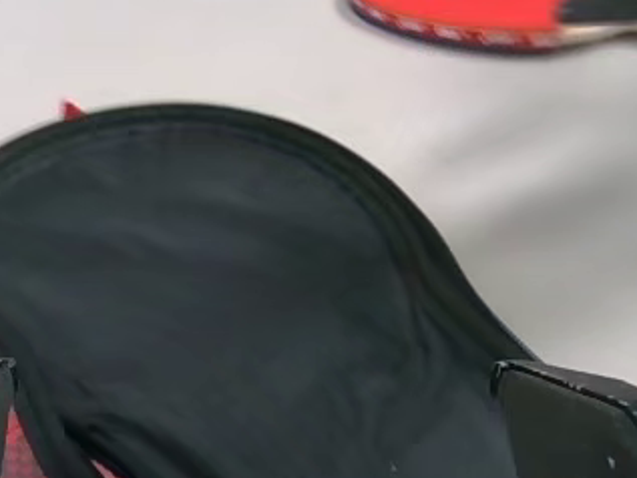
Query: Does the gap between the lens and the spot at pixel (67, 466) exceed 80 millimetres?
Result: Yes
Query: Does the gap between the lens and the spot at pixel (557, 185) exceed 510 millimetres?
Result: No
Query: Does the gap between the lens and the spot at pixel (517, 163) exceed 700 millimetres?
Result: No
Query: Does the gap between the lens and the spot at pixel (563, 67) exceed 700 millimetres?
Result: No
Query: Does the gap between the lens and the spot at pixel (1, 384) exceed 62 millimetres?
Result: Yes
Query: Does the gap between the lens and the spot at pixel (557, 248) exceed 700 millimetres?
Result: No
